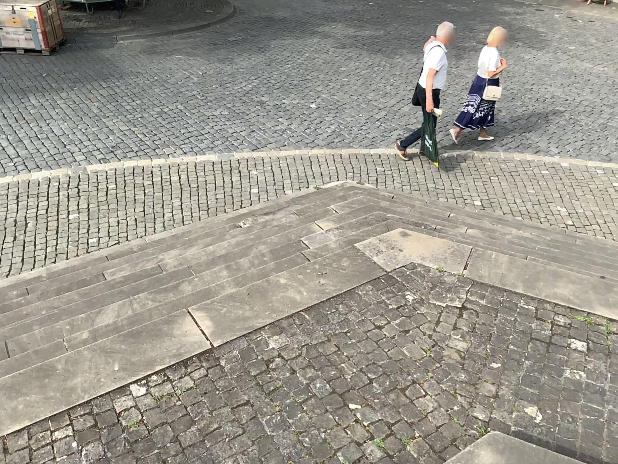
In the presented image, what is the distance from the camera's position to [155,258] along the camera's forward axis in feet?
15.4

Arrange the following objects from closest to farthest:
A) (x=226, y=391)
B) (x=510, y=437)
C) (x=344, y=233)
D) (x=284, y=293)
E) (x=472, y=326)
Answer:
(x=510, y=437) < (x=226, y=391) < (x=472, y=326) < (x=284, y=293) < (x=344, y=233)

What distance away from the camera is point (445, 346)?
9.20 feet

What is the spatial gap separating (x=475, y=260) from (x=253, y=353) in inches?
61.7

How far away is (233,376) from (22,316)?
1.90 metres

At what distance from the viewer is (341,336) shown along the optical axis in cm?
286

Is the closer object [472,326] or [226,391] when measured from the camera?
[226,391]

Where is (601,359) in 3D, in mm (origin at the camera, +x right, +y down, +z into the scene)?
(1465, 636, 2721)

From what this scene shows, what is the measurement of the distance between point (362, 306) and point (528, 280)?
1028 millimetres

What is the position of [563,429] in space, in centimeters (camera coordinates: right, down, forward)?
(111, 86, 237)

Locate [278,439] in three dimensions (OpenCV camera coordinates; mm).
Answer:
(-129, 891, 2321)

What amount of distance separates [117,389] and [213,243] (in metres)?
2.30

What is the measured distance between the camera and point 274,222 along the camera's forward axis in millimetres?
4983

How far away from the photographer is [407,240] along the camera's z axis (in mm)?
3710

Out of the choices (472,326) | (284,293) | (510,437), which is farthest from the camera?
(284,293)

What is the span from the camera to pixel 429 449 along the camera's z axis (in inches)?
90.2

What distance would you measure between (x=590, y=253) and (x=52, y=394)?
149 inches

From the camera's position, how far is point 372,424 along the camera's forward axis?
2395 mm

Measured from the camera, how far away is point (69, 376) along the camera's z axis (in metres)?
2.62

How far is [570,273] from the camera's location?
11.2ft

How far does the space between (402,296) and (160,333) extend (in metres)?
1.37
